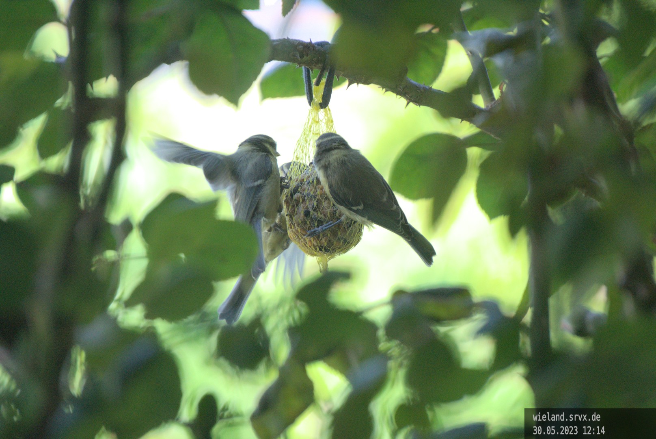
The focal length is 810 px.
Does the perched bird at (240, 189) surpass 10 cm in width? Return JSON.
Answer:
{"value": false}
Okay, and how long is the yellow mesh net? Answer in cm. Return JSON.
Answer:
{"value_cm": 14.2}
